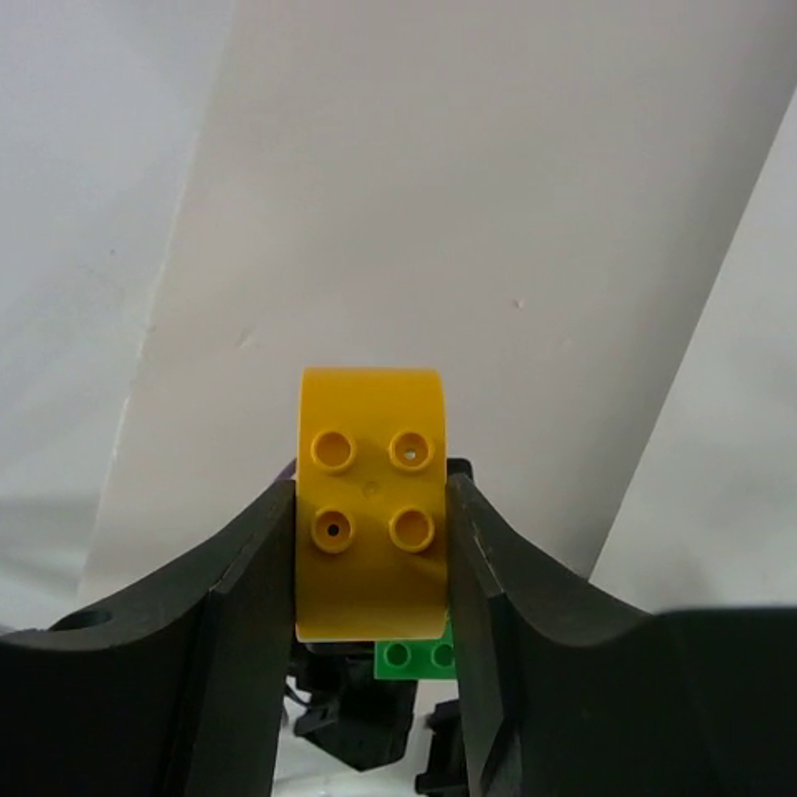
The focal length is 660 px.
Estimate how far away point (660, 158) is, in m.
0.68
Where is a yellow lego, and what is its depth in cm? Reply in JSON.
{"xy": [371, 480], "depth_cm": 13.9}
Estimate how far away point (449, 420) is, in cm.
74.4
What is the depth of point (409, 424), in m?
0.14
